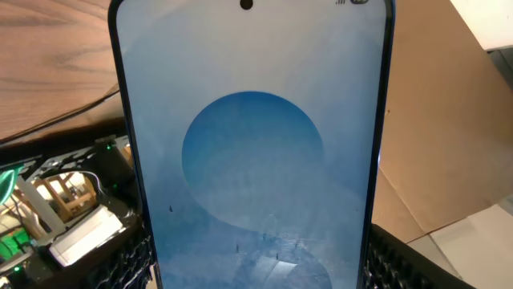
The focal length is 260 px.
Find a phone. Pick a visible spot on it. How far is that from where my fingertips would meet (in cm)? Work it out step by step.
Where the fingertips would meet: pixel (255, 237), depth ~ 9.5 cm
Phone: pixel (253, 75), depth ~ 7.1 cm
Ahead = object depth - fingertip depth = 7.1 - 9.5 = -2.4 cm
Right of the fingertips ~ 0.0 cm
Down from the fingertips ~ -5.3 cm
Straight-line distance = sqrt(ahead**2 + right**2 + down**2) = sqrt((-2.4)**2 + 0.0**2 + (-5.3)**2) = 5.8 cm
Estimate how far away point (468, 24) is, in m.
0.72
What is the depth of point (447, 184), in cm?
80.2
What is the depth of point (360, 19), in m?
0.07
